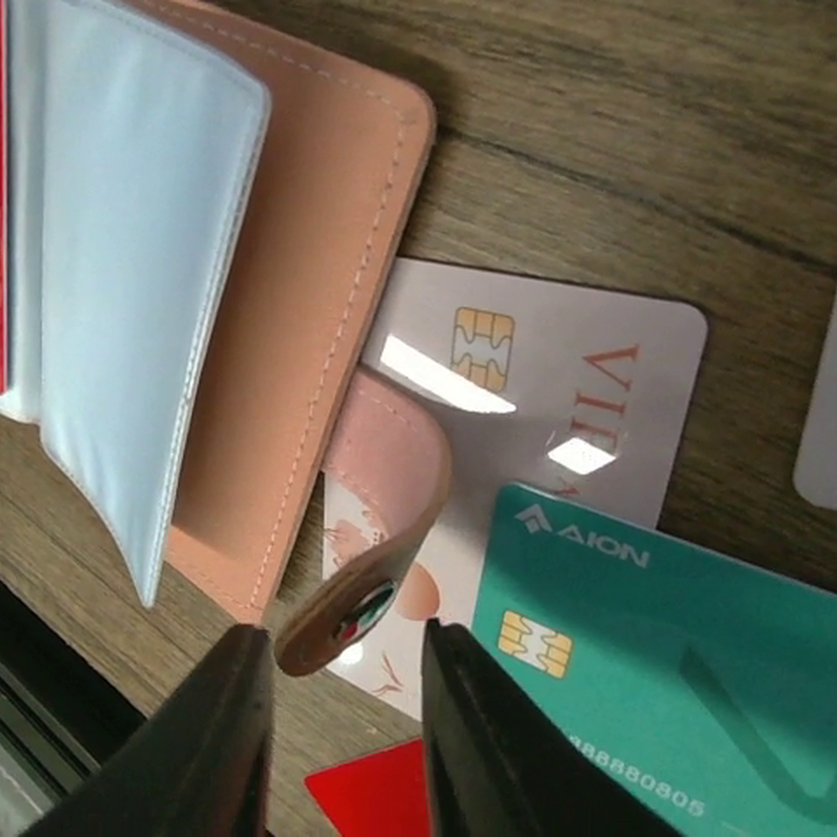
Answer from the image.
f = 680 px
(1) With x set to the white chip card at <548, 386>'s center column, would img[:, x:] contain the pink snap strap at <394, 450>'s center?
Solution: no
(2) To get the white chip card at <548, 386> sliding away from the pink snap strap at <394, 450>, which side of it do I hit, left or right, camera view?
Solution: left
